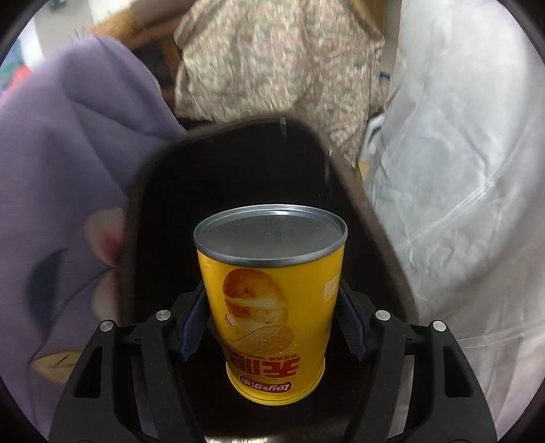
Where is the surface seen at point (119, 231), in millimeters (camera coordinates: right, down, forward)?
(-143, 10, 157)

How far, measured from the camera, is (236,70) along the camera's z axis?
449mm

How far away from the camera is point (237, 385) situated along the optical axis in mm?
103

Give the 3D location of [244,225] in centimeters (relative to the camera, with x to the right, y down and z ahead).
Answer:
(-1.4, 0.2, 10.1)

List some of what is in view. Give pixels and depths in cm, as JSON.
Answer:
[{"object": "yellow chip can", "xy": [272, 289], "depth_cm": 7.1}]

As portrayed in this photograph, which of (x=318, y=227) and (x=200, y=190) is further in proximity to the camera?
(x=200, y=190)

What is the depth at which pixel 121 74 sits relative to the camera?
129mm

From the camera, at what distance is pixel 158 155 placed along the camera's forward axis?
0.208 metres

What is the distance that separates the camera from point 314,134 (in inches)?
7.58

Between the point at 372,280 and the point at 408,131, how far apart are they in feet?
0.821

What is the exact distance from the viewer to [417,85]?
19.8 cm

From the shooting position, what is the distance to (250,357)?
0.085m

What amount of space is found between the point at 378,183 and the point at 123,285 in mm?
419

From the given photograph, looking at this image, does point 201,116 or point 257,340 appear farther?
point 201,116

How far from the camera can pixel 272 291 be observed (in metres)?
0.072

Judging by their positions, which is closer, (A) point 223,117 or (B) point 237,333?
(B) point 237,333

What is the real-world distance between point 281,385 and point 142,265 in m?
0.155

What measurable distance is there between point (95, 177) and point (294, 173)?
0.720 ft
